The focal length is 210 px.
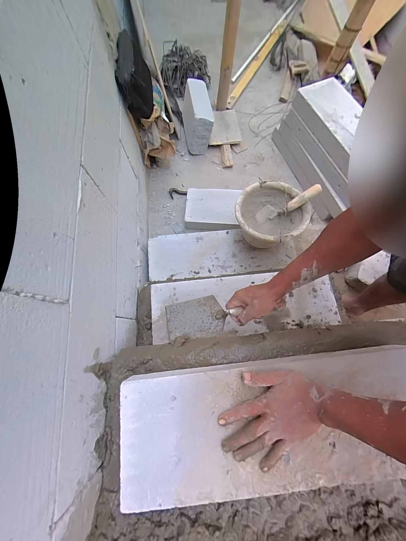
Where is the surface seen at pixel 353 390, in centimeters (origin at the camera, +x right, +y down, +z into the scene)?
(28.7, 23.0, 40.3)

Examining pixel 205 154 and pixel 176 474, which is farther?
pixel 205 154

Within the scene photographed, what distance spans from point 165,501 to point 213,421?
0.473ft

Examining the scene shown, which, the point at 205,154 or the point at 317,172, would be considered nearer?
the point at 317,172

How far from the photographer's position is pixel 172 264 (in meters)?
0.862

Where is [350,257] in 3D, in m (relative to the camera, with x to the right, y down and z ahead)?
(0.271, -0.024, 0.387)

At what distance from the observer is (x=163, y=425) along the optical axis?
1.272 ft

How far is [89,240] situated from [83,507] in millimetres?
485

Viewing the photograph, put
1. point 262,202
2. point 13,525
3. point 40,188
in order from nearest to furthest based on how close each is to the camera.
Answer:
point 13,525 → point 40,188 → point 262,202

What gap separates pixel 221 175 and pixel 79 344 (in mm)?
1151

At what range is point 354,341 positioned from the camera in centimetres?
49.8

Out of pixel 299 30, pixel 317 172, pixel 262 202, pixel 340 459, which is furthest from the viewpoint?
pixel 299 30

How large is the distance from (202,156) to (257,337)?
116.3 cm

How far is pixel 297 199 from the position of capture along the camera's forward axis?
0.756 m

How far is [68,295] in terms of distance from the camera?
14.73 inches

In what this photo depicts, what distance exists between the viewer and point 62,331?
1.139 ft

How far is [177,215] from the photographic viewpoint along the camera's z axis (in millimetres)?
1145

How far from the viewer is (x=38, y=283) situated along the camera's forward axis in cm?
30.7

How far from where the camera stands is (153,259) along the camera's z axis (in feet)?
2.841

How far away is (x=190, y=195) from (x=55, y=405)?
0.994 m

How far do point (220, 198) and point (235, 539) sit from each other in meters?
1.116

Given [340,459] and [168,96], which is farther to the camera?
[168,96]

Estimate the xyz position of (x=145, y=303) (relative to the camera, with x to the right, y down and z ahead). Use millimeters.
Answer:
(-212, 121, 777)
